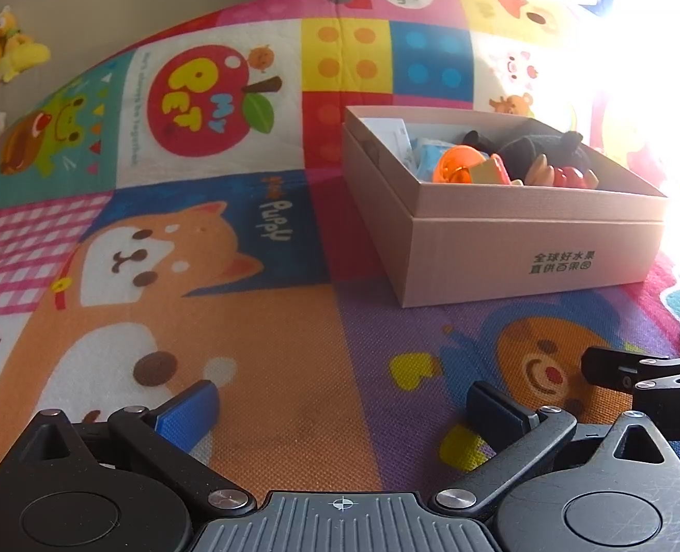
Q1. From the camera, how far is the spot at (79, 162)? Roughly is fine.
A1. 33 cm

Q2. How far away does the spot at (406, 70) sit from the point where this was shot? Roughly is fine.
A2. 38 cm

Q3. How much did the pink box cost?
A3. Can't tell from the photo.

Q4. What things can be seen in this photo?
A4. A pink box of small items, a colourful cartoon mat, black gripper fingers, and a yellow toy at the edge

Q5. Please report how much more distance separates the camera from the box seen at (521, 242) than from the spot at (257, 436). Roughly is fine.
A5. 5 cm

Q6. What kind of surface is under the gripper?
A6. It is a colourful mat or cloth printed with cartoon animals and patterns.

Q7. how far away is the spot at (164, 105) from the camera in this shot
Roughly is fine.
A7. 35 cm

